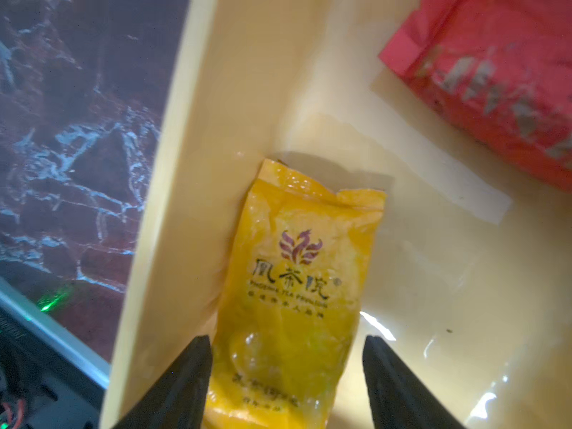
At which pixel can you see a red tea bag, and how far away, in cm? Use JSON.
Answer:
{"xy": [524, 92], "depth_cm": 6.8}

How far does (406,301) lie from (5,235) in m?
0.26

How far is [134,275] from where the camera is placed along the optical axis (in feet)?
0.21

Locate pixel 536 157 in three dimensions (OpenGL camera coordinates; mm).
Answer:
(77, 16, -74)

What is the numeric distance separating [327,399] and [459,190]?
0.313ft

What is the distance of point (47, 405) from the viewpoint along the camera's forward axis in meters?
0.17

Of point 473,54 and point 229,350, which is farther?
point 229,350

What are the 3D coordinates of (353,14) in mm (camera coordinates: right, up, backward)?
(28, 77, -98)

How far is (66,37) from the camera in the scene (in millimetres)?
129

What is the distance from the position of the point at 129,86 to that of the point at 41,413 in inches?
8.69

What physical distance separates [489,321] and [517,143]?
0.08 metres

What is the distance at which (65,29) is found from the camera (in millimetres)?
129

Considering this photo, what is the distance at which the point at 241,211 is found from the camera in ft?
0.33

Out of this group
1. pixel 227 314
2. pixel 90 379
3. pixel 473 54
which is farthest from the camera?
pixel 90 379

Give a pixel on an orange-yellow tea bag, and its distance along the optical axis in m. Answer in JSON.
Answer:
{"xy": [301, 267], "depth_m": 0.092}

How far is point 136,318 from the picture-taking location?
0.07 metres

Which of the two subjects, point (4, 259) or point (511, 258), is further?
point (4, 259)

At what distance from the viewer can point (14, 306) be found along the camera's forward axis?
0.565 feet

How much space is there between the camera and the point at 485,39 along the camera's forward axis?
70mm
